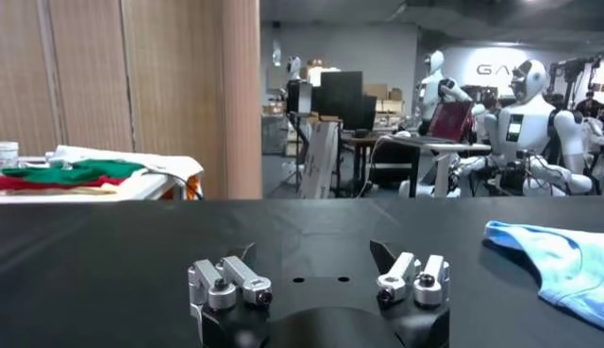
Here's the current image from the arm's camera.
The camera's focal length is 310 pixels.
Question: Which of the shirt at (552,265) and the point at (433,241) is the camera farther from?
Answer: The point at (433,241), by depth.

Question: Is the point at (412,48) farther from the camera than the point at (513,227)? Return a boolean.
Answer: true

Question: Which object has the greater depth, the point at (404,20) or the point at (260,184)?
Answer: The point at (404,20), it's more distant.

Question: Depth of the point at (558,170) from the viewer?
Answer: I'd say 1.52 m.

